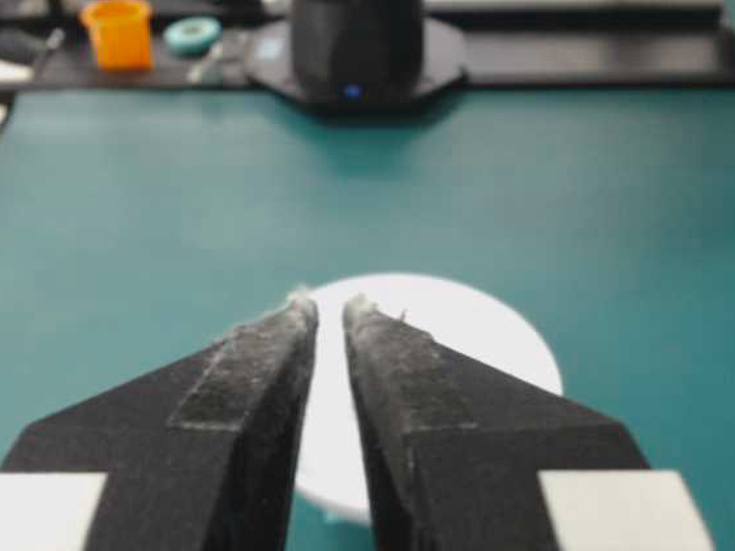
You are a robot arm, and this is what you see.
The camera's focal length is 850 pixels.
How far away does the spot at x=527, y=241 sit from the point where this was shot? 61 cm
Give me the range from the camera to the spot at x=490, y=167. 69 cm
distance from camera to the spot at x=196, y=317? 54 cm
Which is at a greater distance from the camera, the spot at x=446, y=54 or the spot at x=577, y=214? the spot at x=446, y=54
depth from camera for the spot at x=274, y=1 95 cm
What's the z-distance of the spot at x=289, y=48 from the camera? 83 cm
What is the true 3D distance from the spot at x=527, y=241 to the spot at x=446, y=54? 29 cm
